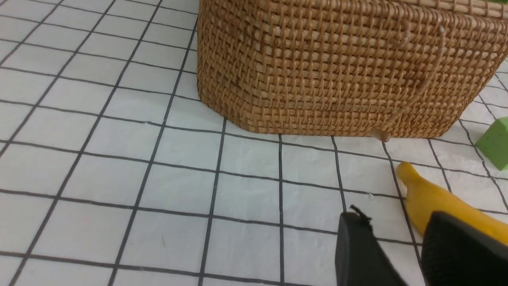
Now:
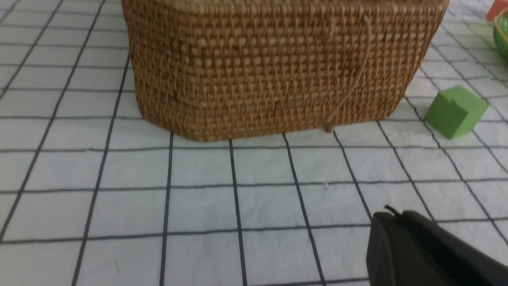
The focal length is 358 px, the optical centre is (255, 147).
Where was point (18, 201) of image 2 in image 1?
[78, 161]
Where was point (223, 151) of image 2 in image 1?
[272, 144]
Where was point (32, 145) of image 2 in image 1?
[94, 110]
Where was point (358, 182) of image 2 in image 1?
[404, 199]
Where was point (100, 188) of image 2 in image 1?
[154, 161]
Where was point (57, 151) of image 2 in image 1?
[118, 119]
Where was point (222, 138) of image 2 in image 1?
[272, 132]
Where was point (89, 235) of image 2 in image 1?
[140, 205]
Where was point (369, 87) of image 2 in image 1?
[428, 102]
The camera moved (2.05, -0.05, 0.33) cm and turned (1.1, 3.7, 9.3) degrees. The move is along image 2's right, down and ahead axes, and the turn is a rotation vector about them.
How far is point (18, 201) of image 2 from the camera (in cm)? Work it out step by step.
In image 1: (78, 161)
Lens distortion: small
Without the rotation = (78, 161) rotated by (-1.1, -3.7, -9.3) degrees = (53, 200)
Disparity in x = 53 − 18 = 35 px
Pixels from centre = 53 − 255 = -202 px
Depth = (focal length × move right − pixels from centre × move ahead) ÷ disparity = (358 × 2.05 − (-202) × 0.33) ÷ 35 = (733.9 − (-66.66)) ÷ 35 = 800.56 ÷ 35 = 22.9 cm
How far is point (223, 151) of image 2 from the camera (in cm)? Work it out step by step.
In image 1: (272, 144)
Lens distortion: small
Without the rotation = (272, 144) rotated by (-1.1, -3.7, -9.3) degrees = (249, 150)
Disparity in x = 249 − 223 = 26 px
Pixels from centre = 249 − 255 = -6 px
Depth = (focal length × move right − pixels from centre × move ahead) ÷ disparity = (358 × 2.05 − (-6) × 0.33) ÷ 26 = (733.9 − (-1.98)) ÷ 26 = 735.88 ÷ 26 = 28.3 cm
